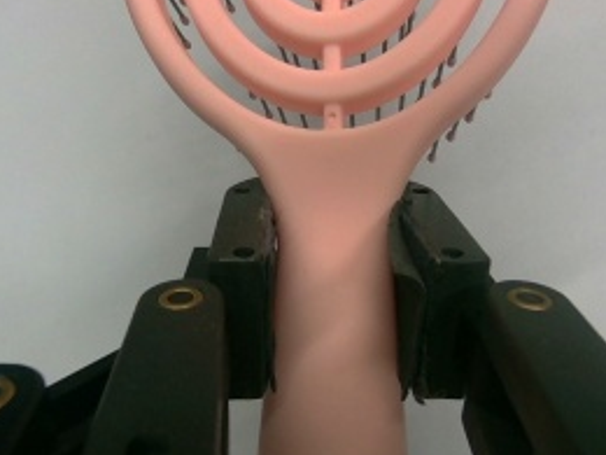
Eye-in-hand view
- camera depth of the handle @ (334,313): 8.2 cm
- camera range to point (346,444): 7.7 cm
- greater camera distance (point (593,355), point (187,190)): point (187,190)
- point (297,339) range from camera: 8.3 cm
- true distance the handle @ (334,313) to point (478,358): 2.3 cm
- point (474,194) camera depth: 15.0 cm
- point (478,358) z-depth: 7.3 cm
